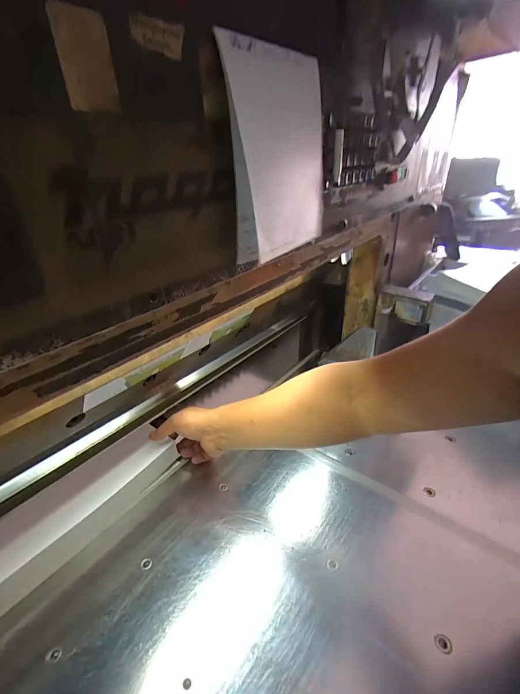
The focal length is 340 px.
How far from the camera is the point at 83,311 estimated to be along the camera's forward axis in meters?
0.200

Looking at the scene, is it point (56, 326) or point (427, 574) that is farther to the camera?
point (427, 574)

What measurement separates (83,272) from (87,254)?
10 millimetres

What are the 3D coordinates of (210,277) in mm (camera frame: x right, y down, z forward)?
(-40, -56, 271)

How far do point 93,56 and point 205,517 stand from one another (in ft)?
1.748

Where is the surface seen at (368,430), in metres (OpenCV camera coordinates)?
(0.125, 0.096, 0.388)

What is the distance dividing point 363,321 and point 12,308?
711 mm

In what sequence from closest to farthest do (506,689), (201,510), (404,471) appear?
(506,689)
(201,510)
(404,471)

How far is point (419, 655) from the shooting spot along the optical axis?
1.202ft

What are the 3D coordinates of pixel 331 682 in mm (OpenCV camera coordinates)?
(74, 346, 351)

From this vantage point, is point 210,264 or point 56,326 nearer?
point 56,326

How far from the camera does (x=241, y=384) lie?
0.994 metres

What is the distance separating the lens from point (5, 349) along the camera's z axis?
0.174 meters

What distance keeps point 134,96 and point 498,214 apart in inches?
80.99

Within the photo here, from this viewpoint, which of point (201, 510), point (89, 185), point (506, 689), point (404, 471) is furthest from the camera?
point (404, 471)

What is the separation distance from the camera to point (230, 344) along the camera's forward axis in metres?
0.589

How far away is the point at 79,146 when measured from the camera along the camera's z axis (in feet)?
0.566

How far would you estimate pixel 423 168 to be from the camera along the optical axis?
0.732 metres

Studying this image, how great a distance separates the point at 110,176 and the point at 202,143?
72 millimetres

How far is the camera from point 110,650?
14.86 inches

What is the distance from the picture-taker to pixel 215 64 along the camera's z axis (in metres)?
0.214

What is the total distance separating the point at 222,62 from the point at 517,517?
2.090 feet

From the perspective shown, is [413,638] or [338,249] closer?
[413,638]
